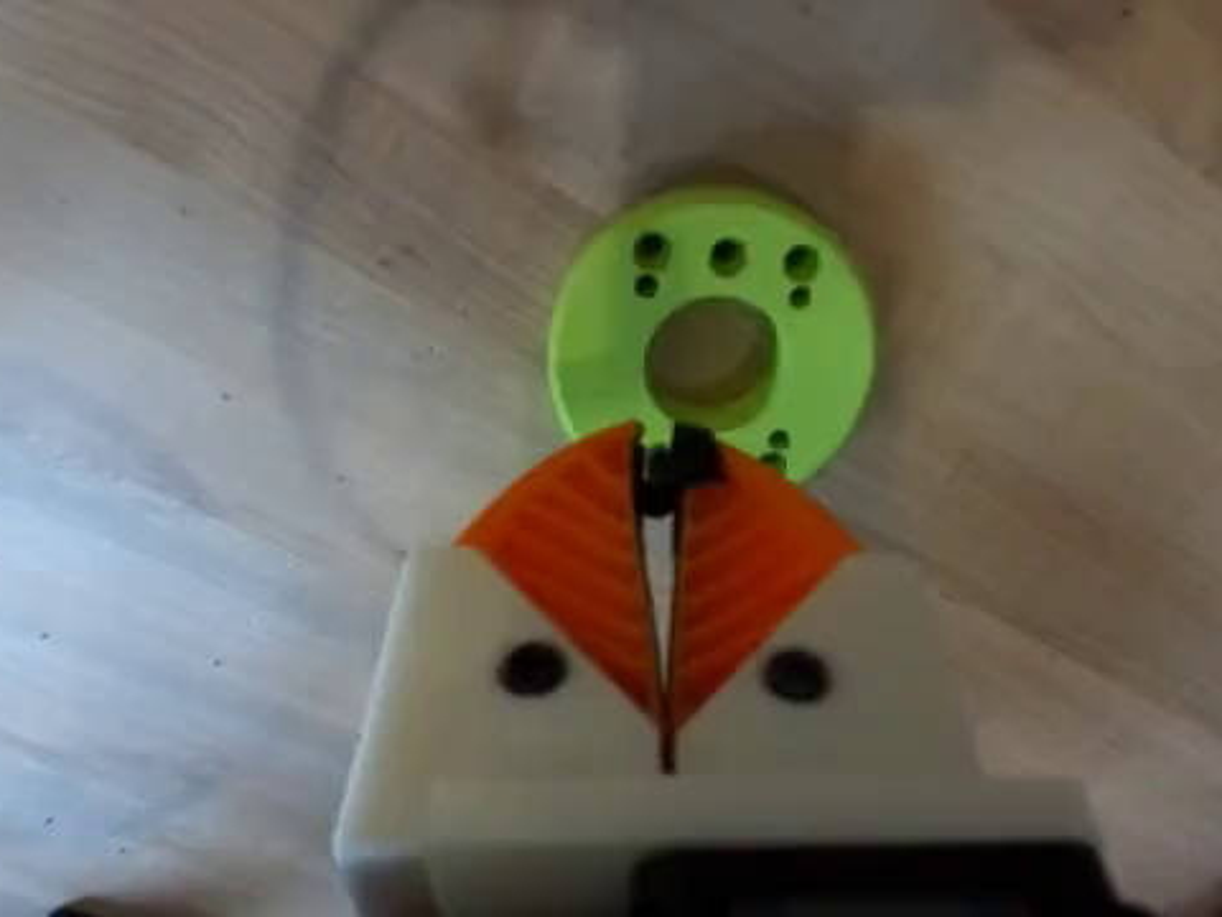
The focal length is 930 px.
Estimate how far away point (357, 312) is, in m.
0.263
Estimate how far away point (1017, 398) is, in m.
0.284
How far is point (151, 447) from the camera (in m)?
0.274
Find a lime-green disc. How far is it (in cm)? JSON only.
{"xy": [711, 245], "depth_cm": 24.4}
